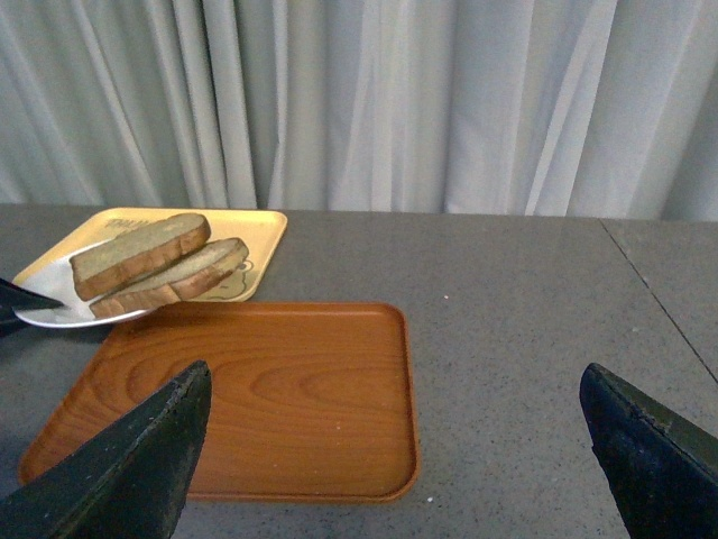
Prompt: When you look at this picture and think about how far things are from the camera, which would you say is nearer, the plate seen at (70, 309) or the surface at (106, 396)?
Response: The surface at (106, 396).

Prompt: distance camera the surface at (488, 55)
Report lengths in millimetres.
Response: About 544 millimetres.

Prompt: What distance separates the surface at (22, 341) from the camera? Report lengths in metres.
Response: About 0.465 metres.

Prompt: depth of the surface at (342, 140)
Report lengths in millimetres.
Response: About 638 millimetres.

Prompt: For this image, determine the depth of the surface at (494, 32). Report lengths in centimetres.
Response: About 52.8 centimetres.

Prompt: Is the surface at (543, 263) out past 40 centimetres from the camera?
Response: Yes.

